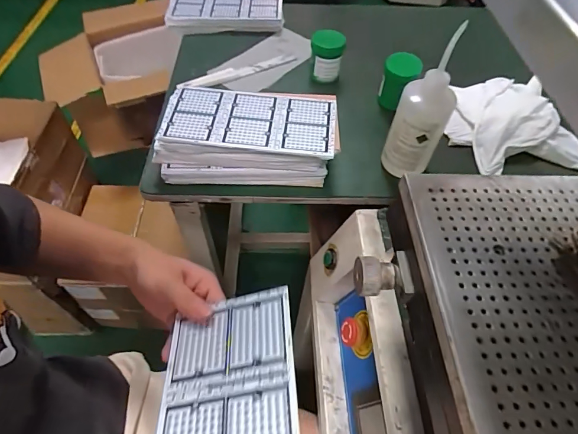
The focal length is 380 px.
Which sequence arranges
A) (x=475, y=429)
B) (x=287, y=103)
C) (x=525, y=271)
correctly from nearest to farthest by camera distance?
(x=475, y=429), (x=525, y=271), (x=287, y=103)

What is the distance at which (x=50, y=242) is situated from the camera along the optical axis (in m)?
0.402

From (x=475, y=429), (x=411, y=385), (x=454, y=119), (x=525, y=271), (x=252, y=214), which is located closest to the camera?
(x=475, y=429)

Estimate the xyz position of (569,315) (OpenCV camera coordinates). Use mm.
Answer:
(200, 70, 267)

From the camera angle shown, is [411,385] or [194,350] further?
[411,385]

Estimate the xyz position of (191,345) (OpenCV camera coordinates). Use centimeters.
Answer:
(-8.9, 11.7, 34.4)

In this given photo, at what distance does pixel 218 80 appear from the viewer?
740mm

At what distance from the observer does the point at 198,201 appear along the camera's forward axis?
0.587 m

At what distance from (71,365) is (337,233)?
41.3 cm

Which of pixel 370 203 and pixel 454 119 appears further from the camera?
pixel 454 119

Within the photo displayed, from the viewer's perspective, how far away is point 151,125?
1140 millimetres

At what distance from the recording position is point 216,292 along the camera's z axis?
0.380 metres

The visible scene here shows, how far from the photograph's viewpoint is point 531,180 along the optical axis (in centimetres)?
34.1

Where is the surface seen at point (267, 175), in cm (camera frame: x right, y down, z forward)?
(-3.3, -6.3, 57.1)

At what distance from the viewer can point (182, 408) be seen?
0.996 ft

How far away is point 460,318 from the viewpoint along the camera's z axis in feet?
0.856

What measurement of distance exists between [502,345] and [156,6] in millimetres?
1543

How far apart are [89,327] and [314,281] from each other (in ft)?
2.674

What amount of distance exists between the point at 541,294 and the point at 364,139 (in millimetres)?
438

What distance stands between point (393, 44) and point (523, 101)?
37.3 centimetres

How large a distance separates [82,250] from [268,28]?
654 mm

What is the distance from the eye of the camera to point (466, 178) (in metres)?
0.336

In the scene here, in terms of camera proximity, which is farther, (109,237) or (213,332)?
(109,237)
